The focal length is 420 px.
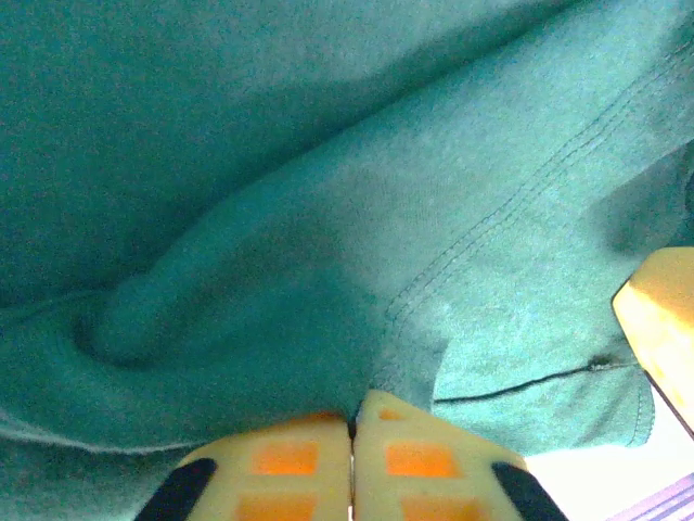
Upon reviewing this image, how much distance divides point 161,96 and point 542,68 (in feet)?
0.27

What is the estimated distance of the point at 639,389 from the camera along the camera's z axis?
168 mm

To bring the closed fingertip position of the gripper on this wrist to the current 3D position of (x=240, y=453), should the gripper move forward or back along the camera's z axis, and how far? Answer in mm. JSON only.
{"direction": "back", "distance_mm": 28}

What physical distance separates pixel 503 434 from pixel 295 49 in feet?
0.48

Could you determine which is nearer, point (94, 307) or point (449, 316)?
point (94, 307)

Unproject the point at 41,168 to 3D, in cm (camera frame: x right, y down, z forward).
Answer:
(-5.0, -1.5, 6.8)

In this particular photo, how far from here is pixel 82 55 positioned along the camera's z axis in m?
0.07

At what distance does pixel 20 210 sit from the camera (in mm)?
69

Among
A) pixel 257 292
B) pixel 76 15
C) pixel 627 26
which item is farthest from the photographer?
pixel 627 26

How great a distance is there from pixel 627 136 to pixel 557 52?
0.129ft

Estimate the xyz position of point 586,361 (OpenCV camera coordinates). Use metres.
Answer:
(0.093, 0.040, 0.163)

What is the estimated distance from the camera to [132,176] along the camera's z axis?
7.5cm

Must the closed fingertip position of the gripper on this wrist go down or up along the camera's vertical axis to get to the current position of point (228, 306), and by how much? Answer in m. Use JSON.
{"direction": "up", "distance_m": 0.025}

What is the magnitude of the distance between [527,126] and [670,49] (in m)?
0.05

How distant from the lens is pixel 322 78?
84 millimetres

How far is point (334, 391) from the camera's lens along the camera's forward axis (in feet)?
0.27

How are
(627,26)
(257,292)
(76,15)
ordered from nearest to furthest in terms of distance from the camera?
1. (76,15)
2. (257,292)
3. (627,26)

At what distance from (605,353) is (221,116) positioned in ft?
0.55

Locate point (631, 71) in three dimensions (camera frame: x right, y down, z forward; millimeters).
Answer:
(76, -50, 112)

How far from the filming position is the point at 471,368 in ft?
0.43

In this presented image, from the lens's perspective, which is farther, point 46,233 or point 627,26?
point 627,26

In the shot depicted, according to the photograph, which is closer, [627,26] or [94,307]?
[94,307]

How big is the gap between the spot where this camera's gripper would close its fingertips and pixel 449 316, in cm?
4.0

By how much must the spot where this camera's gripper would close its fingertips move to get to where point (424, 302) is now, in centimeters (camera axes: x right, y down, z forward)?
(1.9, -2.3, 1.7)

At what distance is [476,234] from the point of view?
109 millimetres

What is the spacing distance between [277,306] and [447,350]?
0.06 metres

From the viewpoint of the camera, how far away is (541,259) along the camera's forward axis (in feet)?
0.42
